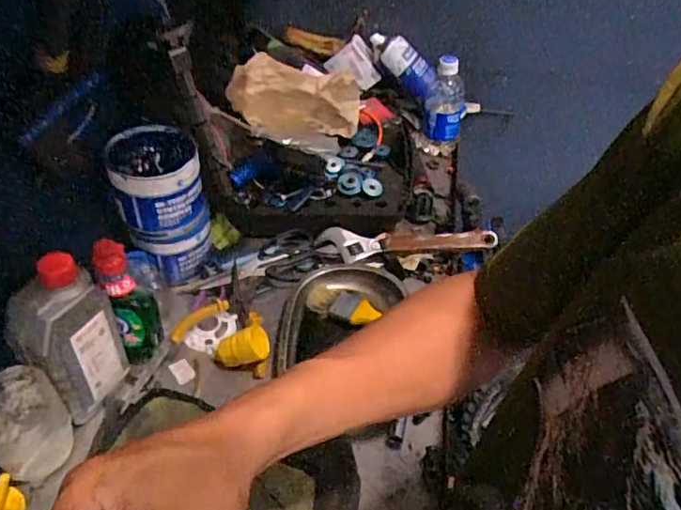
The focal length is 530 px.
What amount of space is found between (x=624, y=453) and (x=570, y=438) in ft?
0.17

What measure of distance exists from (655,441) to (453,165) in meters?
0.74

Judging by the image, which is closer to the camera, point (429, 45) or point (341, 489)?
point (341, 489)

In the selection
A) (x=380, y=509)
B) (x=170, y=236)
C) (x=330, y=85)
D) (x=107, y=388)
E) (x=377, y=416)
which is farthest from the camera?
(x=330, y=85)

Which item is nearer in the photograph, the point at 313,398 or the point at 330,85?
the point at 313,398

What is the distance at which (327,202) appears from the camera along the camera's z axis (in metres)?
0.76

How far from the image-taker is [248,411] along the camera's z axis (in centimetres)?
29.0

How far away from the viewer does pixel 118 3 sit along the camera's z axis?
522 millimetres

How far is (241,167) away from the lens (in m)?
0.75

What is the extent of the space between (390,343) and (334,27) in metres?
0.71

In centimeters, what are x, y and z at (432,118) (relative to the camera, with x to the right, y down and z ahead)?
(16.0, -23.7, 92.5)

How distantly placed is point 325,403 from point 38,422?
346mm

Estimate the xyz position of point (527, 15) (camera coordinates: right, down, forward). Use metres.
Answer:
(0.314, -0.403, 0.895)

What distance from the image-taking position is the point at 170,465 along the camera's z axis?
253 millimetres

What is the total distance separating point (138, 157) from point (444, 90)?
20.59 inches

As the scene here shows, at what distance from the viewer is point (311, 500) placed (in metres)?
0.49

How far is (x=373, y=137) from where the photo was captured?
857mm

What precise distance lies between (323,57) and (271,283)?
1.668 ft

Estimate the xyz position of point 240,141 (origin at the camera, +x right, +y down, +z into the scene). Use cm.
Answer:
(-13.8, -15.7, 73.4)

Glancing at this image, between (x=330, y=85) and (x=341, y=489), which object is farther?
(x=330, y=85)

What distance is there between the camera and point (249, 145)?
741 mm

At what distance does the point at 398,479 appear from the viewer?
520 mm

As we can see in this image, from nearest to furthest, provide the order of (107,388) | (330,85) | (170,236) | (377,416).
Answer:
(377,416)
(107,388)
(170,236)
(330,85)
